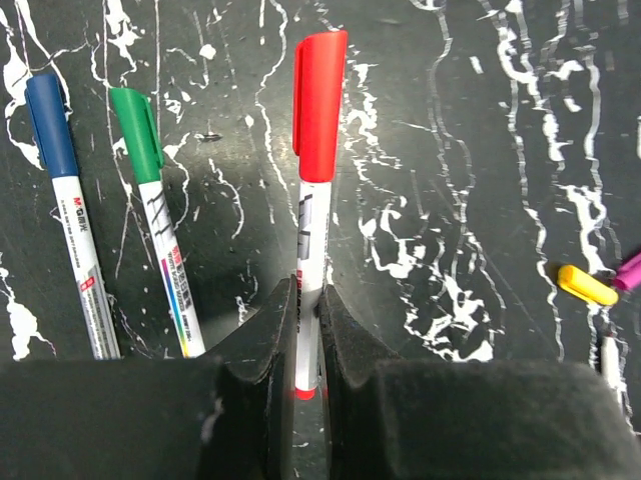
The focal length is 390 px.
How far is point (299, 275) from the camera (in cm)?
13.7
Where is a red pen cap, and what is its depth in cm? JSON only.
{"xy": [318, 65], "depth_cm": 10.2}
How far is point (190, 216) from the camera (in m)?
0.190
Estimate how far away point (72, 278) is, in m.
0.181
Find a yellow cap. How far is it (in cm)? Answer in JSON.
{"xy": [573, 279], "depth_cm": 23.7}
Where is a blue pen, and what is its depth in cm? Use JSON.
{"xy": [52, 135], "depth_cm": 16.3}
